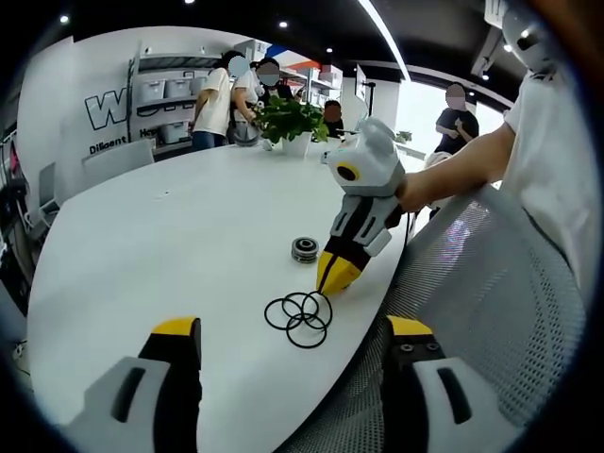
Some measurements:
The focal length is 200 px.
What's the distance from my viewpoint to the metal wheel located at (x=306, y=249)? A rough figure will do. The metal wheel located at (x=306, y=249) is at a depth of 29 centimetres.
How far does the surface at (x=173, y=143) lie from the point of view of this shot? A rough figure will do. The surface at (x=173, y=143) has a depth from the camera of 178 centimetres.
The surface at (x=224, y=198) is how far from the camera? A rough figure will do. In camera coordinates, the surface at (x=224, y=198) has a depth of 47 centimetres.
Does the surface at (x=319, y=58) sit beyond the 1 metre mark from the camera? Yes
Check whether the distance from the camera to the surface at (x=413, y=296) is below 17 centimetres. No
